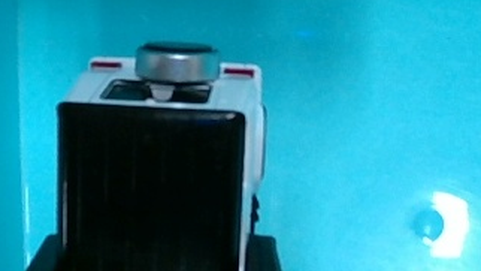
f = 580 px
- Need the silver round knob at pixel column 162, row 62's length.
- Approximately 0.8 in.
- To grasp the silver round knob at pixel column 162, row 62, what opening width is needed?
- Approximately 0.4 in.
- depth from camera for the silver round knob at pixel column 162, row 62
- I'd say 5.5 in.
